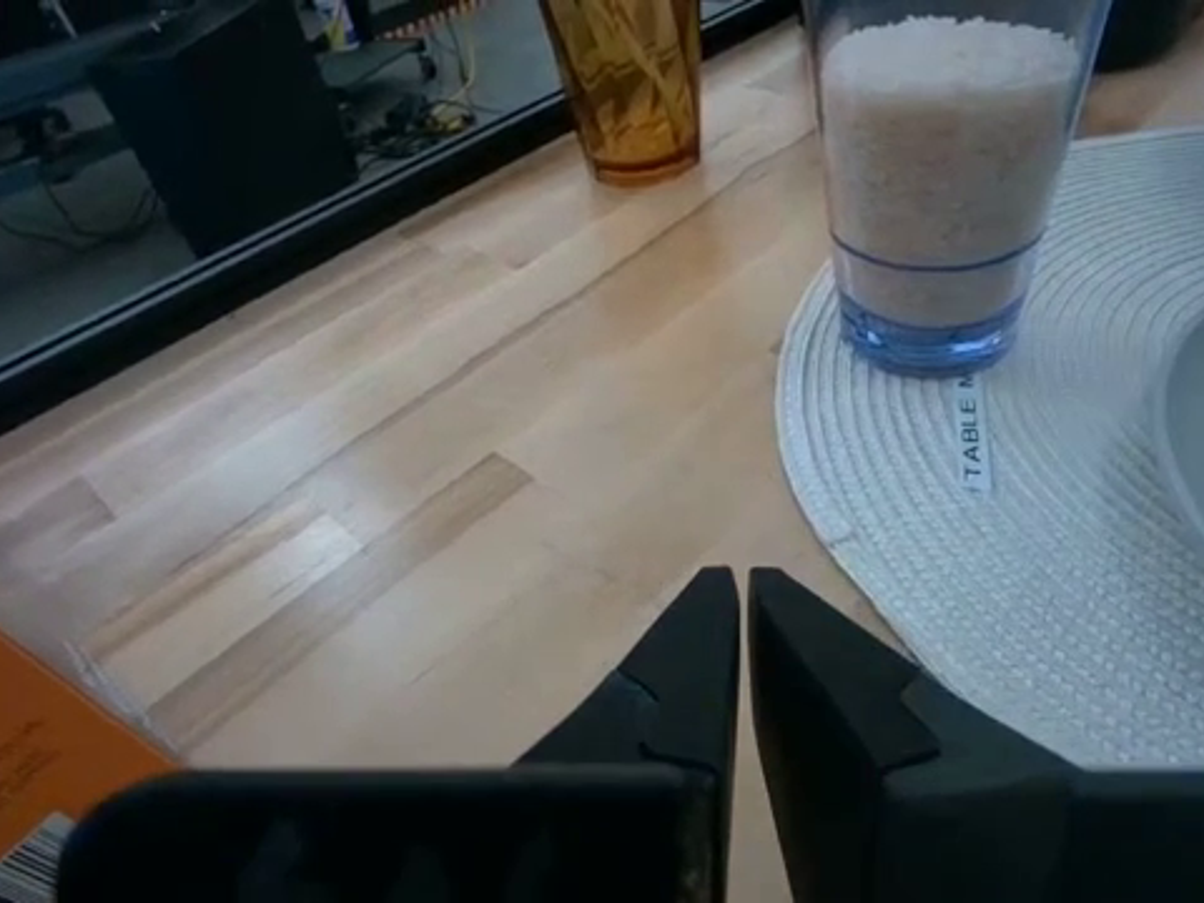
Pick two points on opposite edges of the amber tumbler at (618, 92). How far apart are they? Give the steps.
Physical size ≈ 6.5 cm
Endpoints: (565, 92), (698, 92)
Size in pixels = 698 - 565 = 133 px
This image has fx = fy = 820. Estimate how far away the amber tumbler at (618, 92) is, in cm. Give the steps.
Depth = focal length · physical size / size in pixels = 820 · 6.5 / 133 = 40.1 cm
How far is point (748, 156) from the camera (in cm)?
42.2
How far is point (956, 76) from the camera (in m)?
0.202
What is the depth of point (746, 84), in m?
0.496
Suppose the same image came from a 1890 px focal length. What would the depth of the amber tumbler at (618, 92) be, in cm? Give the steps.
Depth = focal length · physical size / size in pixels = 1890 · 6.5 / 133 = 92.4 cm
